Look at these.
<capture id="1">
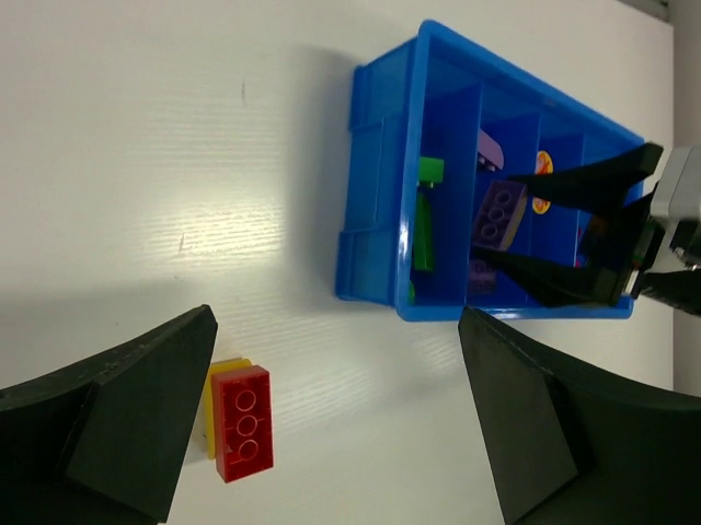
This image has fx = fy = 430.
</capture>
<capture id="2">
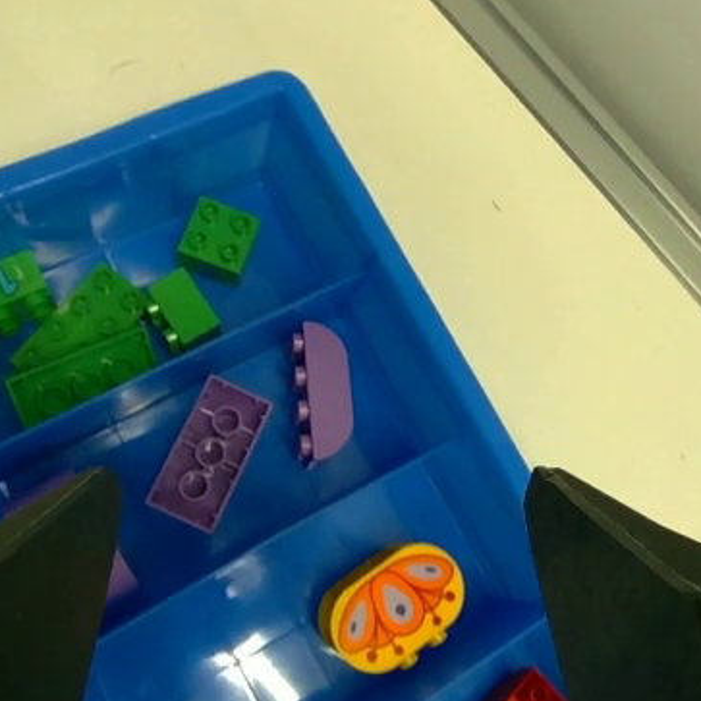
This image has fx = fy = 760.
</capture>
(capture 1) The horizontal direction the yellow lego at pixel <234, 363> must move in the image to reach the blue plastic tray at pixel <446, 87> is right.
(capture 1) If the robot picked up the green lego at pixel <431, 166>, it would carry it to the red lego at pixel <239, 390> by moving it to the left in the frame.
